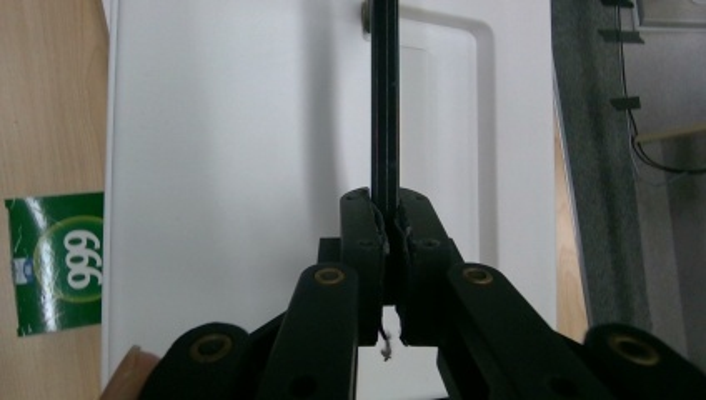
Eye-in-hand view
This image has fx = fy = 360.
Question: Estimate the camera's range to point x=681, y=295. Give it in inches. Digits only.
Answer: 50.5

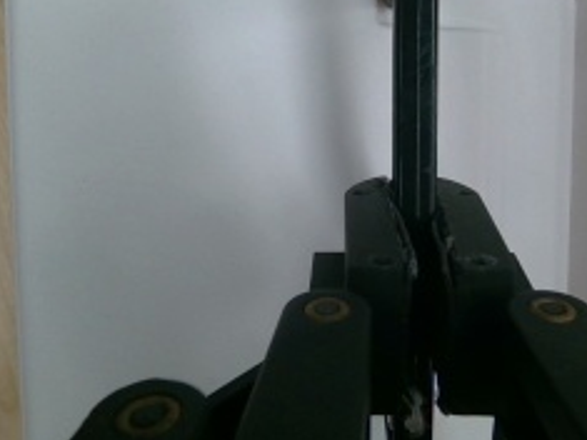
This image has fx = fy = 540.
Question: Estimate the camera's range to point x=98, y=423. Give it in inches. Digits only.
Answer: 2.4

